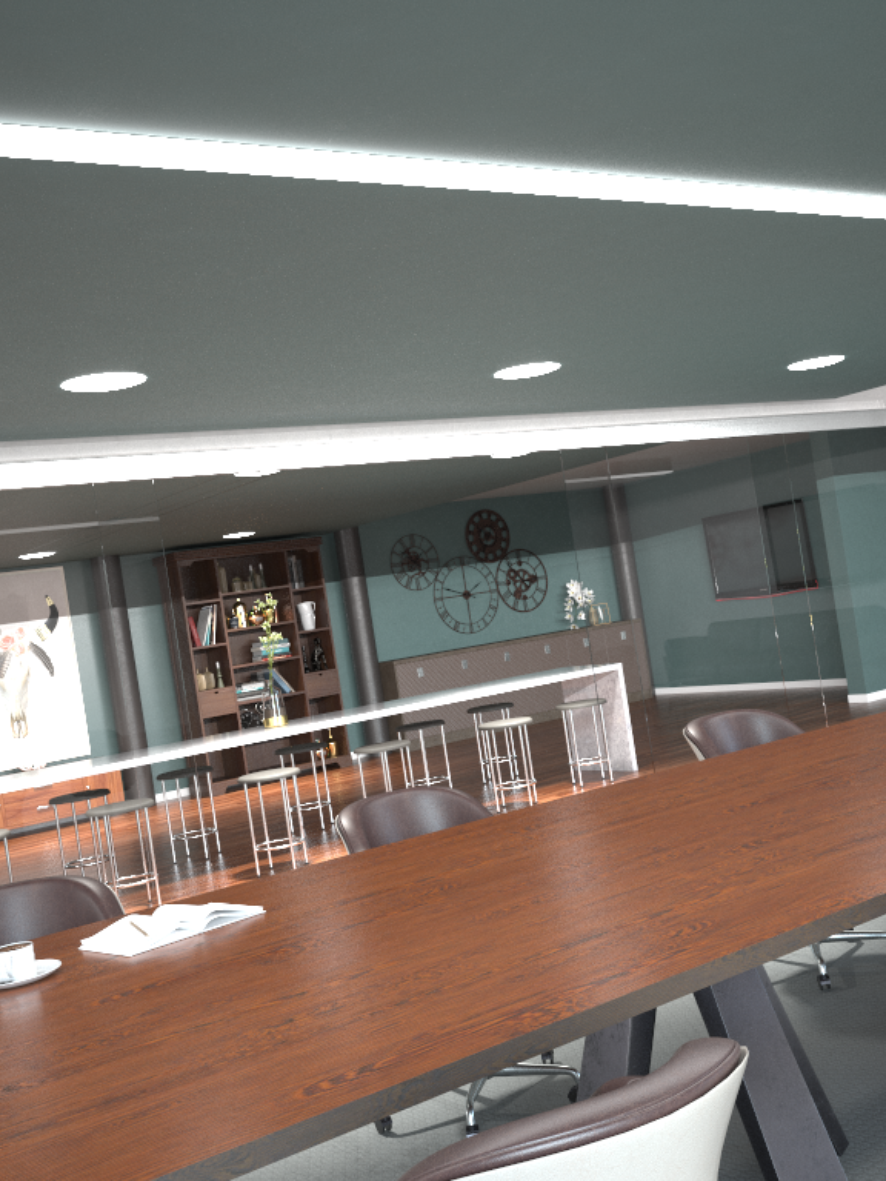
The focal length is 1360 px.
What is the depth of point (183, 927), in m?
2.471
